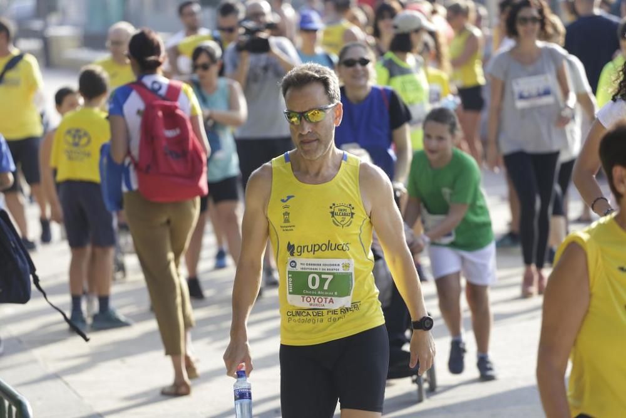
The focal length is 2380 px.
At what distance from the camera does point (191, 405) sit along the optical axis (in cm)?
1346

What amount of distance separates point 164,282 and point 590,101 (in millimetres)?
5338

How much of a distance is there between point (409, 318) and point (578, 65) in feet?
18.4

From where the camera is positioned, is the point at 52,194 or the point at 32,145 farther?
the point at 32,145

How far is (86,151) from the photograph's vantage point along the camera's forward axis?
1727 centimetres

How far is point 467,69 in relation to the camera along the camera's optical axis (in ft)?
89.7

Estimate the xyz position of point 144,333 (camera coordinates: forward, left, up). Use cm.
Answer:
(1725, 122, -90)

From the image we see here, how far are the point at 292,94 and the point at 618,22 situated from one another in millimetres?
13903

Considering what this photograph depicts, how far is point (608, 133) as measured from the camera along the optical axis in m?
6.33

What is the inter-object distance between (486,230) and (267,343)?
265 cm

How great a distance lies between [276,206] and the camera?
855 cm

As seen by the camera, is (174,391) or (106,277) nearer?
(174,391)

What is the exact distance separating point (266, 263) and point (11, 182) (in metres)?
5.88

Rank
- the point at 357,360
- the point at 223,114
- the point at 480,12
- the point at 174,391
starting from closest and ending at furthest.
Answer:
1. the point at 357,360
2. the point at 174,391
3. the point at 223,114
4. the point at 480,12

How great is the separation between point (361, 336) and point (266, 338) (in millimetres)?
7887

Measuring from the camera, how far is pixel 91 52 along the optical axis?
2648 inches

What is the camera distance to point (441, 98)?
2055 centimetres

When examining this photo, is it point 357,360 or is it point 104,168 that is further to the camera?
point 104,168

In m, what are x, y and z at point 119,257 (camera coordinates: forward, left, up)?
(21.39, 1.74, -0.44)

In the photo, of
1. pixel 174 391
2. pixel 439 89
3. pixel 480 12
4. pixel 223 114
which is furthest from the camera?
pixel 480 12

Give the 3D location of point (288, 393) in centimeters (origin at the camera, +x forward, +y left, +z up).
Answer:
(861, 9, -67)

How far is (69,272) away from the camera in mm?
17641

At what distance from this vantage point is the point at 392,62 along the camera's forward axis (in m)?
18.2
